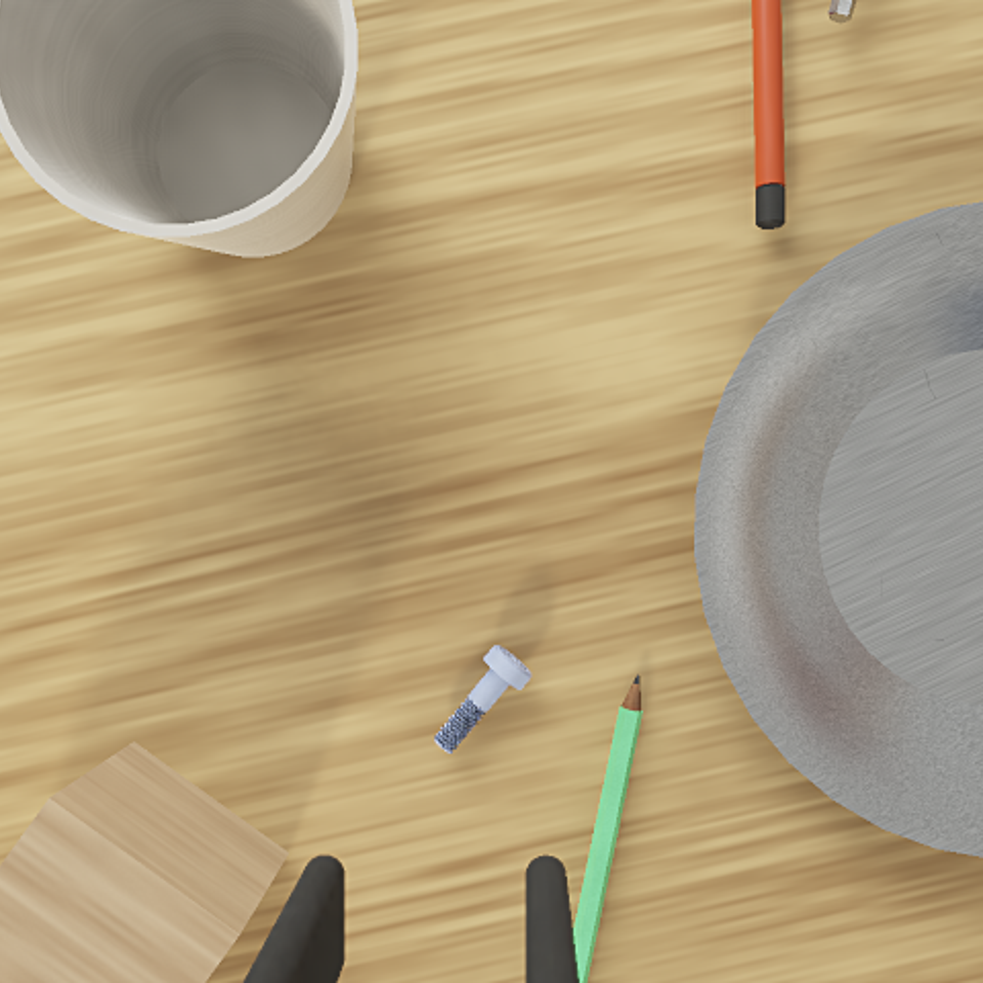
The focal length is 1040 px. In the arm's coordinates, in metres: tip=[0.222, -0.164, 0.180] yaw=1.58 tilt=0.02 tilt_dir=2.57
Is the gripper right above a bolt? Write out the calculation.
Bolt: at (484, 697)
Spot straight below the gripper: (472, 697)
Offset right in the picture ≈ 0.004 m
Offset up in the picture ≈ 0.000 m
Picture right, in the arm's axes = (cos(yaw), sin(yaw)) = (cos(1.58), sin(1.58)) = (-0.009, 1.000)
Picture up, in the arm's axes = (-sin(yaw), cos(yaw)) = (-1.000, -0.009)
Move = offset right × picture right + offset up × picture up = 0.004 × (-0.009, 1.000) + 0.000 × (-1.000, -0.009) = (0.000, 0.004) m
Goal = tip + move = (0.222, -0.164) + (0.000, 0.004) = (0.222, -0.160) m
Distance to move = √(0.000² + 0.004²) = 0.004 m
Lined up (within 0.02 m)? 0.004 < 0.02, so yes
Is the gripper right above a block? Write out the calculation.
Block: at (115, 885)
Spot straight below the gripper: (472, 697)
Offset right in the picture ≈ -0.090 m
Offset up in the picture ≈ -0.039 m
Picture right, in the arm's axes = (cos(yaw), sin(yaw)) = (cos(1.58), sin(1.58)) = (-0.009, 1.000)
Picture up, in the arm's axes = (-sin(yaw), cos(yaw)) = (-1.000, -0.009)
Move = offset right × picture right + offset up × picture up = -0.090 × (-0.009, 1.000) + (-0.039) × (-1.000, -0.009) = (0.040, -0.090) m
Goal = tip + move = (0.222, -0.164) + (0.040, -0.090) = (0.262, -0.254) m
Distance to move = √(0.040² + (-0.090)²) = 0.098 m
Lined up (within 0.02 m)? 0.098 ≥ 0.02, so no
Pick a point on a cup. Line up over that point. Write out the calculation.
Cup: at (181, 113)
Spot straight below the gripper: (472, 697)
Offset right in the picture ≈ -0.092 m
Offset up in the picture ≈ 0.181 m
Picture right, in the arm's axes = (cos(yaw), sin(yaw)) = (cos(1.58), sin(1.58)) = (-0.009, 1.000)
Picture up, in the arm's axes = (-sin(yaw), cos(yaw)) = (-1.000, -0.009)
Move = offset right × picture right + offset up × picture up = -0.092 × (-0.009, 1.000) + 0.181 × (-1.000, -0.009) = (-0.180, -0.094) m
Goal = tip + move = (0.222, -0.164) + (-0.180, -0.094) = (0.042, -0.258) m
Distance to move = √((-0.180)² + (-0.094)²) = 0.203 m
Lined up already (within 0.02 m)? 0.203 ≥ 0.02, so no
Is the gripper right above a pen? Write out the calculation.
Pen: at (768, 113)
Spot straight below the gripper: (472, 697)
Offset right in the picture ≈ 0.091 m
Offset up in the picture ≈ 0.181 m
Picture right, in the arm's axes = (cos(yaw), sin(yaw)) = (cos(1.58), sin(1.58)) = (-0.009, 1.000)
Picture up, in the arm's axes = (-sin(yaw), cos(yaw)) = (-1.000, -0.009)
Move = offset right × picture right + offset up × picture up = 0.091 × (-0.009, 1.000) + 0.181 × (-1.000, -0.009) = (-0.182, 0.089) m
Goal = tip + move = (0.222, -0.164) + (-0.182, 0.089) = (0.040, -0.075) m
Distance to move = √((-0.182)² + 0.089²) = 0.203 m
Lined up (within 0.02 m)? 0.203 ≥ 0.02, so no
